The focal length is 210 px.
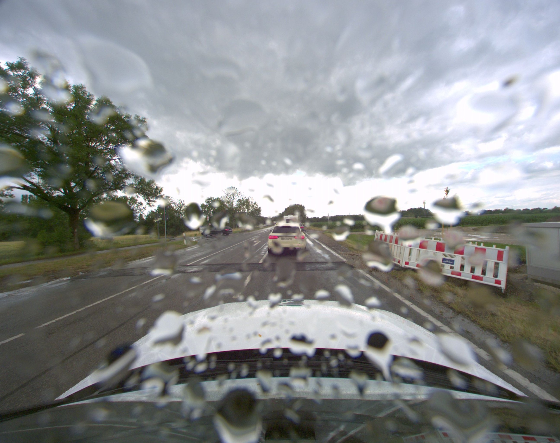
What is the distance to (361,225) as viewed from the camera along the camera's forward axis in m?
38.3

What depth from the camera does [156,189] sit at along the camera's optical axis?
2025cm

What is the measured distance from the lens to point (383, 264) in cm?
722

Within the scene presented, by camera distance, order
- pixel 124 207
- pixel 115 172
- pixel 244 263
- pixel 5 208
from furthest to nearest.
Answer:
1. pixel 5 208
2. pixel 124 207
3. pixel 115 172
4. pixel 244 263

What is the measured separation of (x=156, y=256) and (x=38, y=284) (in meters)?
4.84

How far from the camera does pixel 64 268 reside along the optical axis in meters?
9.04

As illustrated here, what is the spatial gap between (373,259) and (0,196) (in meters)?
27.6

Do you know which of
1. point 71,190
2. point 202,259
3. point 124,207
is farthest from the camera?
point 124,207

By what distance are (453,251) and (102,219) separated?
7163 centimetres

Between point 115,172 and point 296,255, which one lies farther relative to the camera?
point 115,172

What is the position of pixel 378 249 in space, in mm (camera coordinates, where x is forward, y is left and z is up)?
(8175, -3702, -1111)

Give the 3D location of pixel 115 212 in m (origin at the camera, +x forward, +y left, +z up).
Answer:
(22.97, 18.44, 0.88)

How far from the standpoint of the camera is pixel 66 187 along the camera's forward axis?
14424mm

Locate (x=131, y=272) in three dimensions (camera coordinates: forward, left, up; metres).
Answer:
(7.13, 5.17, -1.75)

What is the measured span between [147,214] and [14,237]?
98.2ft

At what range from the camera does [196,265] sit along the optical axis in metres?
8.03

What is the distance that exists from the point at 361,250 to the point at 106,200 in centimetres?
2579

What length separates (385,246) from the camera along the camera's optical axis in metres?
7.69

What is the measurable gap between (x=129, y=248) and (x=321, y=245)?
16.5 metres

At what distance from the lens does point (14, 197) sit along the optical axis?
56.2 feet

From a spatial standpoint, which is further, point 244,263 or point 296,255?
point 296,255

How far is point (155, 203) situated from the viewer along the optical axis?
21.2 m

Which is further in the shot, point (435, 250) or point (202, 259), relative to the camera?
point (202, 259)
